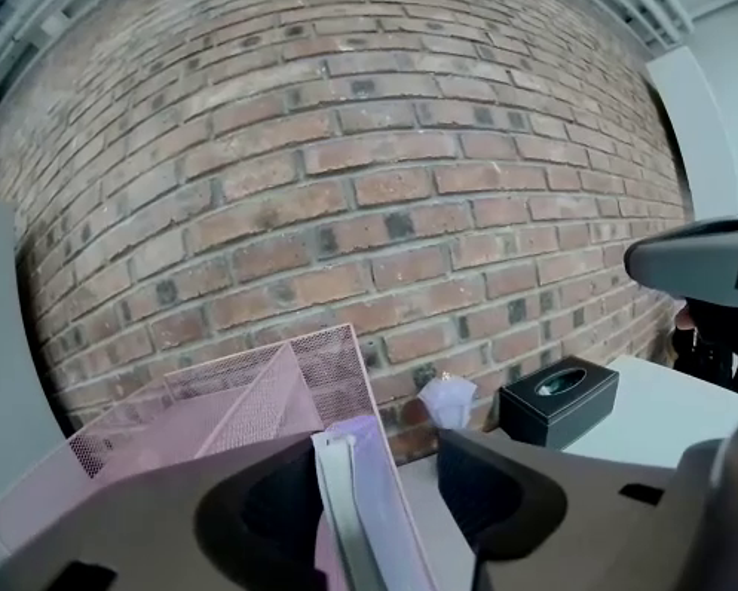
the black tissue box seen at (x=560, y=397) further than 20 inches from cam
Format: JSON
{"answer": false}
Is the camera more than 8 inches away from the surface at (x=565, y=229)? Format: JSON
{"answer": true}
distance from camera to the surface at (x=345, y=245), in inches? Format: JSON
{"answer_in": 12.1}
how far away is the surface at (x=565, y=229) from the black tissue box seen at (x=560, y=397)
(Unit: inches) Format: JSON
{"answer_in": 12.6}
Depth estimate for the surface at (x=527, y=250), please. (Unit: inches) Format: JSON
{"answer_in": 13.4}
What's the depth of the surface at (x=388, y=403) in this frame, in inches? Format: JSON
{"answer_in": 13.1}
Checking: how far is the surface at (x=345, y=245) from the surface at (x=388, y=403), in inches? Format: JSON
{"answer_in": 9.8}
